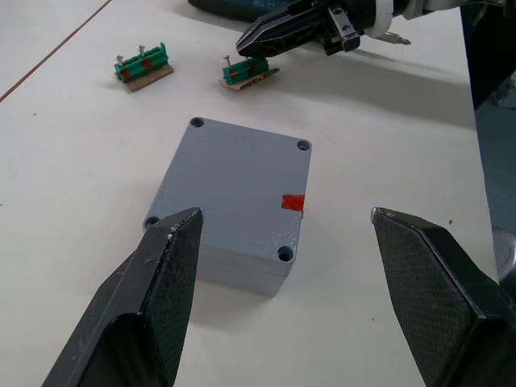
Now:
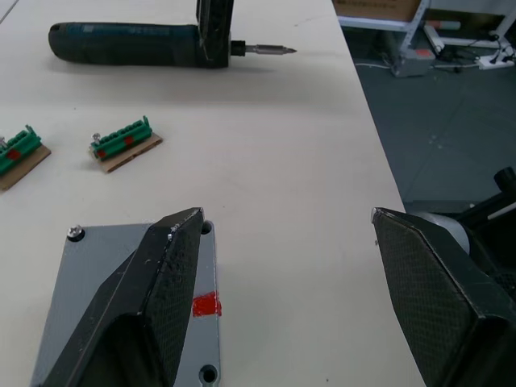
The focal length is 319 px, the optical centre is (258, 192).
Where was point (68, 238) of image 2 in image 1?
[190, 123]
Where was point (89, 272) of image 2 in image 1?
[203, 152]
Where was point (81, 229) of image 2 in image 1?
[201, 120]
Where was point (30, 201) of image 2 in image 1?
[150, 104]
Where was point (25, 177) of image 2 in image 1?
[149, 86]
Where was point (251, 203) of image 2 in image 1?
[337, 156]
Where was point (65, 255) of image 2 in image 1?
[186, 135]
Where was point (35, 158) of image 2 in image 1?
[160, 72]
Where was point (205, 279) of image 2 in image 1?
[297, 184]
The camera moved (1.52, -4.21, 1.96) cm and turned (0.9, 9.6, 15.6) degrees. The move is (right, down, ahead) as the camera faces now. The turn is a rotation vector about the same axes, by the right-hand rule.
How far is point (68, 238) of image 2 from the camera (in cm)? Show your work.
In image 1: (190, 123)
Lens distortion: small
Without the rotation = (190, 123) rotated by (-0.9, -9.6, -15.6) degrees = (116, 154)
Shift in y = 154 - 238 = -84 px
Pixels from centre = 154 - 192 = -38 px
Depth = (focal length * move down - pixels from centre * move ahead) / shift = (319 * (-4.21) - (-38) * 1.96) / (-84) = (-1342.99 - (-74.48)) / (-84) = -1268.51 / (-84) = 15.1 cm
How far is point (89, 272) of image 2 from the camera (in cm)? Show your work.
In image 1: (203, 152)
Lens distortion: small
Without the rotation = (203, 152) rotated by (-0.9, -9.6, -15.6) degrees = (138, 180)
Shift in y = 180 - 272 = -92 px
Pixels from centre = 180 - 192 = -12 px
Depth = (focal length * move down - pixels from centre * move ahead) / shift = (319 * (-4.21) - (-12) * 1.96) / (-92) = (-1342.99 - (-23.52)) / (-92) = -1319.47 / (-92) = 14.3 cm
